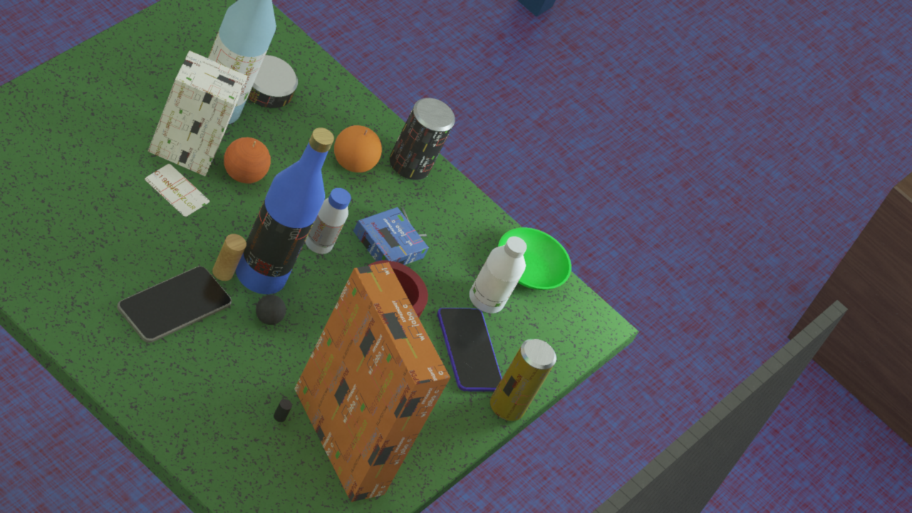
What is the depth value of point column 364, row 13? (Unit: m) 5.6
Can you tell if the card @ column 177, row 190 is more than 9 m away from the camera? nope
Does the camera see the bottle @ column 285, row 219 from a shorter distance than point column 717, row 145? yep
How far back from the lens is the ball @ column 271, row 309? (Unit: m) 3.6
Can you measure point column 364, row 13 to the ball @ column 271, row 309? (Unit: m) 2.0
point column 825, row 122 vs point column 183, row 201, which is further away point column 825, row 122
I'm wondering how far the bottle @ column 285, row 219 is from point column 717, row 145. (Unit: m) 2.3
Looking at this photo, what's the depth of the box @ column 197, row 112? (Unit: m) 3.7
